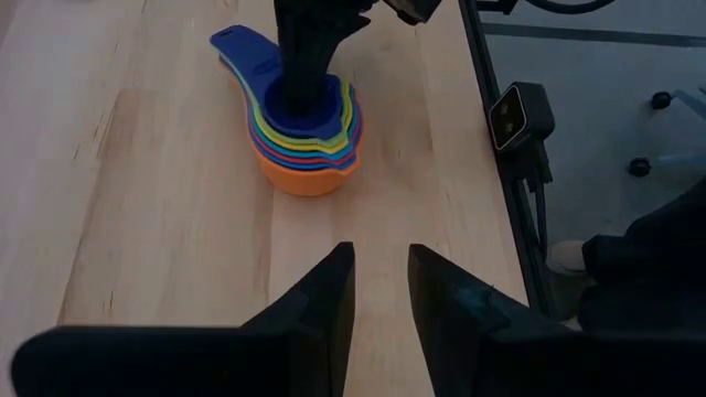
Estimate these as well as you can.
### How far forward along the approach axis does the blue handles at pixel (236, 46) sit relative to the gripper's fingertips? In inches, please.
7.3 inches

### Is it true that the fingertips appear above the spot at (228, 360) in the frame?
yes

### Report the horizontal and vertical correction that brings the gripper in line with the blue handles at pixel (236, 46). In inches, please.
3.8 inches to the left, 2.9 inches up

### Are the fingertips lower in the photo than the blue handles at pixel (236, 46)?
yes

